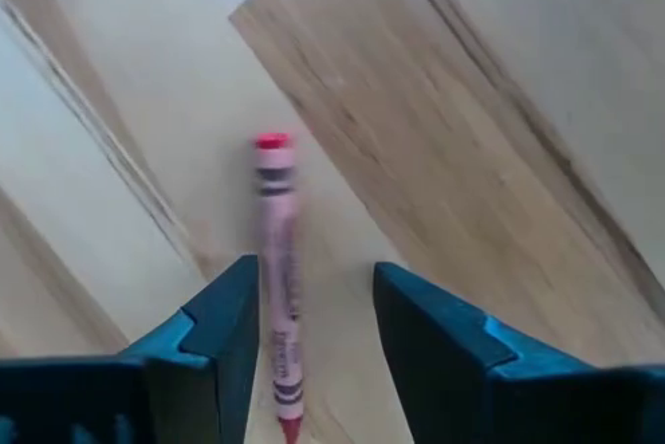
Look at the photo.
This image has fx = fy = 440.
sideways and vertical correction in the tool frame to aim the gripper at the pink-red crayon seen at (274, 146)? The gripper should go 14 millimetres left and 32 millimetres up.
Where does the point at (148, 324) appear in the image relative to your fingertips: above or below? In the image, the point at (148, 324) is below the fingertips.
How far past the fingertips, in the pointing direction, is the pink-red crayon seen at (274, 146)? 7 millimetres more.
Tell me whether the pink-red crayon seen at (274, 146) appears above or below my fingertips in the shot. In the shot, the pink-red crayon seen at (274, 146) is above the fingertips.
